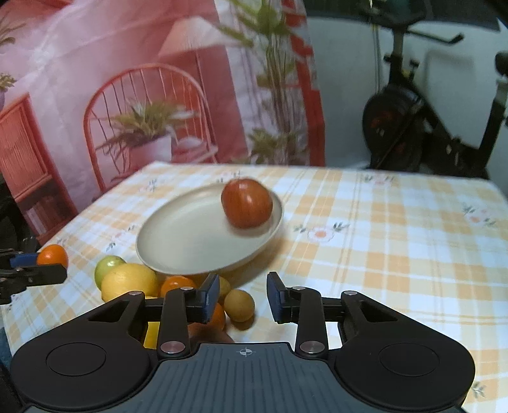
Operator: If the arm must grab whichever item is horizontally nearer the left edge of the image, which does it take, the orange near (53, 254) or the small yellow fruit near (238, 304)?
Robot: the orange
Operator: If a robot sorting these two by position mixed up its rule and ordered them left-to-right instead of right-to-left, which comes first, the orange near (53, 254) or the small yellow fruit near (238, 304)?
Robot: the orange
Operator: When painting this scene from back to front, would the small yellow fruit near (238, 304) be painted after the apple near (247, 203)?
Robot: yes
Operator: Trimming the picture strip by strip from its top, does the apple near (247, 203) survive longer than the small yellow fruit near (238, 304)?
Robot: no
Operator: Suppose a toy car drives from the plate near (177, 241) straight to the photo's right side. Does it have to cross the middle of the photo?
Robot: yes
